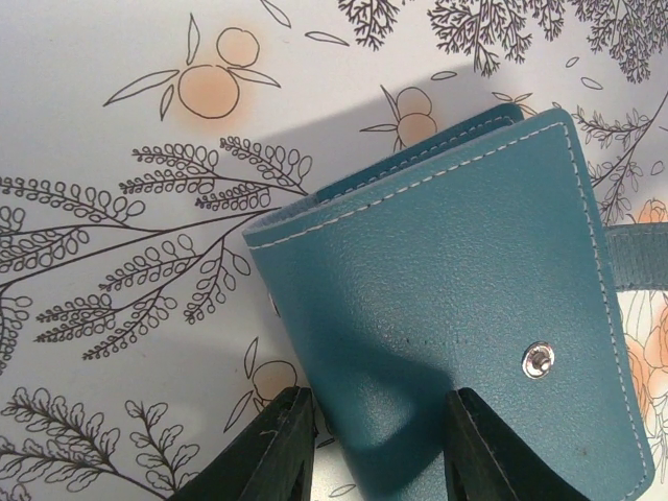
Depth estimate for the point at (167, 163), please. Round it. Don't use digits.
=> Nine centimetres
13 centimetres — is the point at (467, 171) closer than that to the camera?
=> Yes
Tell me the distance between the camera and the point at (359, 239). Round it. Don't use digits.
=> Eight centimetres
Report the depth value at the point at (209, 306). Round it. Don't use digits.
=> Nine centimetres
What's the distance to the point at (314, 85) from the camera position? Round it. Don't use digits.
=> Ten centimetres
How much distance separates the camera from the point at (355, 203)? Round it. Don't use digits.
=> Eight centimetres
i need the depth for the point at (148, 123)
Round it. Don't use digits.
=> Nine centimetres
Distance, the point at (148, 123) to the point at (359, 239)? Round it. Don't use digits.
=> Five centimetres
